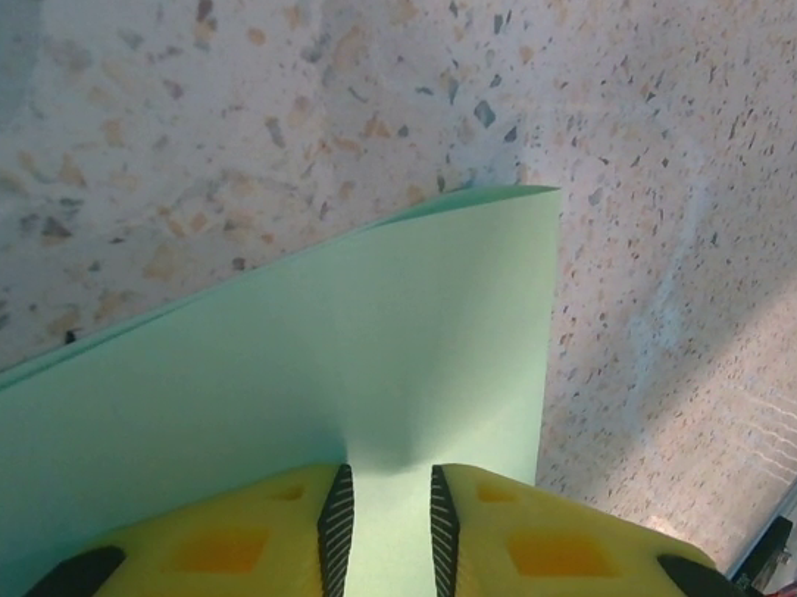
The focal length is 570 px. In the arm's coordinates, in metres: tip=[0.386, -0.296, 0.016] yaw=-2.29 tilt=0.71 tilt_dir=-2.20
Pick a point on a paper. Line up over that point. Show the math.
Paper: pixel (386, 352)
Going straight down, the gripper lands at: (373, 475)
Offset right in the picture: about 0.002 m
Offset up in the picture: about 0.023 m
Picture right, in the arm's axes = (cos(yaw), sin(yaw)) = (cos(-2.29), sin(-2.29)) = (-0.659, -0.752)
Picture up, in the arm's axes = (-sin(yaw), cos(yaw)) = (0.752, -0.659)
Move = offset right * picture right + offset up * picture up = 0.002 * (-0.659, -0.752) + 0.023 * (0.752, -0.659) = (0.016, -0.017) m
New position = tip + move = (0.386, -0.296) + (0.016, -0.017) = (0.402, -0.313) m
Distance to move = sqrt(0.016^2 + (-0.017)^2) = 0.023 m
Lined up already (within 0.02 m)? 0.023 >= 0.02, so no
